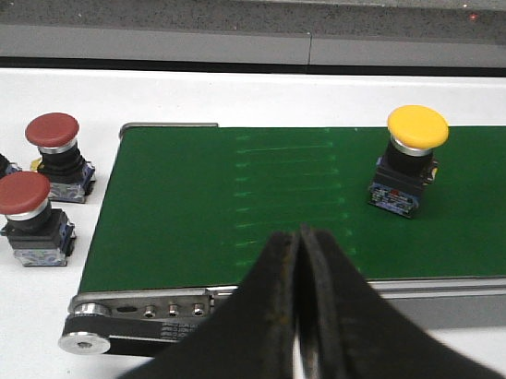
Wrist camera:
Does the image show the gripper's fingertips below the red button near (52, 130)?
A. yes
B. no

A. yes

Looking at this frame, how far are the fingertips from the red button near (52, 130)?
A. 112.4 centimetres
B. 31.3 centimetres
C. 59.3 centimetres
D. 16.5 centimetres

B. 31.3 centimetres

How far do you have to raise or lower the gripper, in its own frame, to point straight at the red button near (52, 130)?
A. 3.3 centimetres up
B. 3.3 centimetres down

B. 3.3 centimetres down

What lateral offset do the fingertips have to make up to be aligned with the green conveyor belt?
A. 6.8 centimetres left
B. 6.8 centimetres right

A. 6.8 centimetres left

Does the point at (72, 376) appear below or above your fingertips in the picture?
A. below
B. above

A. below

